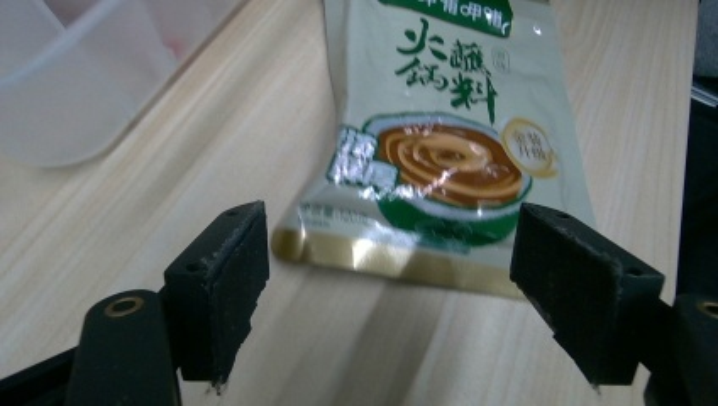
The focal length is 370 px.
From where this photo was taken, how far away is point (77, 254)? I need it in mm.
125 mm.
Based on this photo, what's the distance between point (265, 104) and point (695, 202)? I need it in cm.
They're about 29.2 cm apart.
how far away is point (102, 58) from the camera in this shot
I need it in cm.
Somewhere near 11.0 cm.
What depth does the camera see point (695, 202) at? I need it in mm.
Depth: 252 mm.
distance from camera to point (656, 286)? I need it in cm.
I'd say 6.3 cm.
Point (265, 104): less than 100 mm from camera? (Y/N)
N
